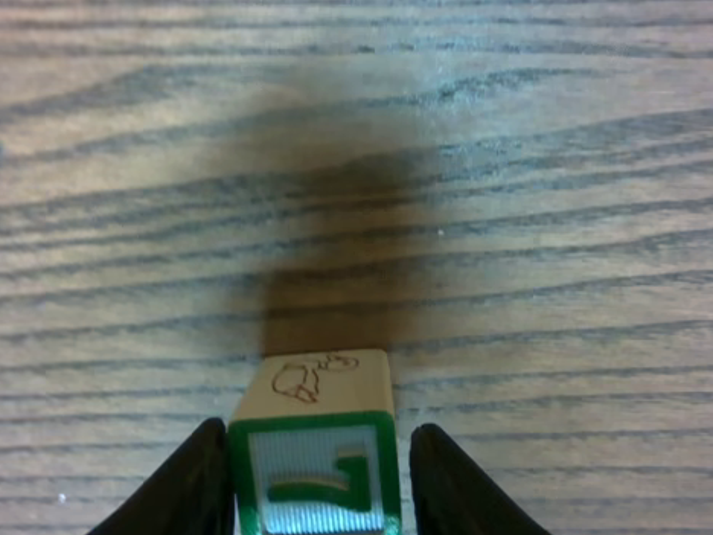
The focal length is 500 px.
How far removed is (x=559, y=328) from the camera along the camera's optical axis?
0.372ft

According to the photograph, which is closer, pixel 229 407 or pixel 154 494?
pixel 154 494

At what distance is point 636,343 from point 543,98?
59 millimetres

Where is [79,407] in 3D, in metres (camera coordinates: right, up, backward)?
(-0.068, -0.035, -0.119)

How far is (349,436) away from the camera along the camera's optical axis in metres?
0.08

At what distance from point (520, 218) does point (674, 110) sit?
3.8cm

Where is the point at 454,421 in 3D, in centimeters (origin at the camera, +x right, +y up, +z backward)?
(2.3, -3.6, -11.8)

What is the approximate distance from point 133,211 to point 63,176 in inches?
0.70

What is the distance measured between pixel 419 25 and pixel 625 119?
0.05m

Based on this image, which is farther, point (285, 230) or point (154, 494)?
point (285, 230)

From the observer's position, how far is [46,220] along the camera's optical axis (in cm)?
11.1

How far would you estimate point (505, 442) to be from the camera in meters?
0.12

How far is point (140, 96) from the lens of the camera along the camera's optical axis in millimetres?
105

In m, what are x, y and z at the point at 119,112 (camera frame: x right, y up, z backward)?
(-0.052, 0.034, -0.106)

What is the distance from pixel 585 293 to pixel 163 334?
9.7cm

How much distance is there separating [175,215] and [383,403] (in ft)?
0.20

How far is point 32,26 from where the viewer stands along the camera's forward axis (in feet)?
0.34

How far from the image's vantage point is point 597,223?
0.358 feet

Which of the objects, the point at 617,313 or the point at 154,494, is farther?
the point at 617,313

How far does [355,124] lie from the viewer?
10.6 centimetres

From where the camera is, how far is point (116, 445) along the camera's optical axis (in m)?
0.12
